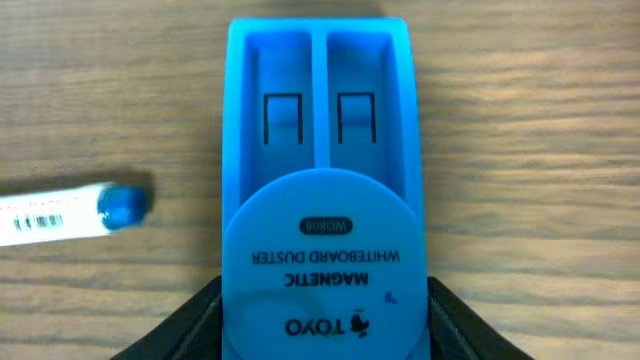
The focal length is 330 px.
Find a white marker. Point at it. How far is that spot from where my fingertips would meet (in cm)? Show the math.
Where the fingertips would meet: pixel (319, 295), depth ≈ 9.5 cm
White marker: pixel (87, 211), depth ≈ 9.9 cm
Ahead = object depth − fingertip depth = 9.9 − 9.5 = 0.4 cm
Right of the fingertips ≈ -7.1 cm
Down from the fingertips ≈ -2.4 cm
Total distance = √(ahead² + right² + down²) = √(0.4² + (-7.1)² + (-2.4)²) = 7.5 cm
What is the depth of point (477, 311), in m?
0.110
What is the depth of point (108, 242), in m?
0.112
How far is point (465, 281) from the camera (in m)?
0.111
